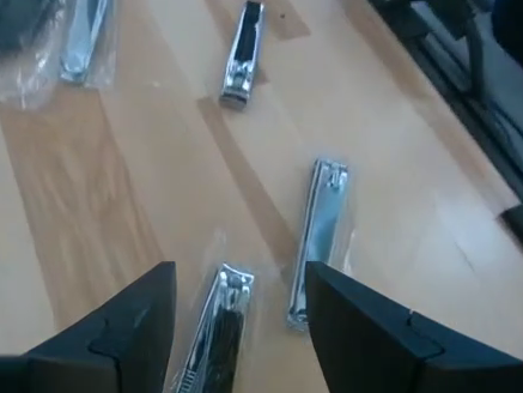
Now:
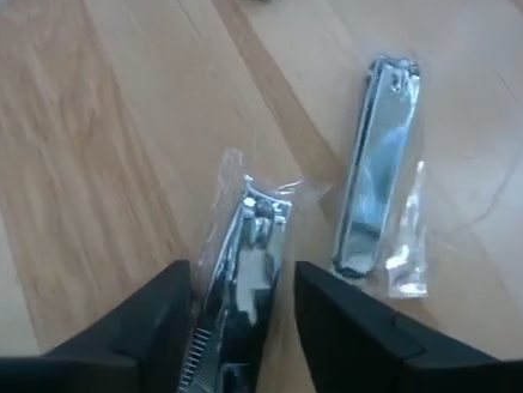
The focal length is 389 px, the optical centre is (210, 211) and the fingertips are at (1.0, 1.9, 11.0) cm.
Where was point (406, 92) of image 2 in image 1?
[338, 185]
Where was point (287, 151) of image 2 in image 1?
[256, 229]
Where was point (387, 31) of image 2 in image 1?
[331, 136]
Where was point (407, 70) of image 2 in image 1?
[338, 169]
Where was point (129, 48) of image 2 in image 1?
[137, 145]
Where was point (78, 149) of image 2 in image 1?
[100, 222]
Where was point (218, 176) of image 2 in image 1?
[206, 251]
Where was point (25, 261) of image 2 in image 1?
[60, 308]
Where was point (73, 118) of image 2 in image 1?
[96, 198]
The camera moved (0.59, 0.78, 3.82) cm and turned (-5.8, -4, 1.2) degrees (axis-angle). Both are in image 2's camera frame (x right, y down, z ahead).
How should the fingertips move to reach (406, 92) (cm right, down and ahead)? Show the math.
In image 1: (338, 185)
Lens distortion: small
With the camera's turn undone = (338, 185) rotated by (5.8, 4, -1.2) degrees = (370, 141)
Parallax in y = 141 - 92 = 49 px
Pixels from centre = 141 - 211 = -70 px
Depth = (focal length · move down - pixels from centre · move ahead) / parallax = (389 · 0.78 - (-70) · 3.82) / 49 = (303.42 - (-267.4)) / 49 = 570.82 / 49 = 11.6 cm
Right of the camera = (x - centre x) · depth / focal length = (406 - 210) · 11.6 / 389 = 5.8 cm
Down from the camera = (y - centre y) · depth / focal length = (92 - 211) · 11.6 / 389 = -3.5 cm
Offset = (right, down, depth) - fingertips = (5.8, -3.5, 11.6) - (1.0, 1.9, 11.0) = (4.8, -5.4, 0.6) cm
Would closing now pinch that exact spot? no
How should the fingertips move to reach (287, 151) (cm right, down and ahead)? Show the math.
In image 1: (256, 229)
Lens distortion: small
With the camera's turn undone = (256, 229) rotated by (5.8, 4, -1.2) degrees = (284, 188)
Parallax in y = 188 - 151 = 37 px
Pixels from centre = 188 - 211 = -23 px
Depth = (focal length · move down - pixels from centre · move ahead) / parallax = (389 · 0.78 - (-23) · 3.82) / 37 = (303.42 - (-87.86)) / 37 = 391.28 / 37 = 10.6 cm
Right of the camera = (x - centre x) · depth / focal length = (287 - 210) · 10.6 / 389 = 2.1 cm
Down from the camera = (y - centre y) · depth / focal length = (151 - 211) · 10.6 / 389 = -1.6 cm
Offset = (right, down, depth) - fingertips = (2.1, -1.6, 10.6) - (1.0, 1.9, 11.0) = (1.1, -3.5, -0.4) cm
Would closing now pinch that exact spot? no
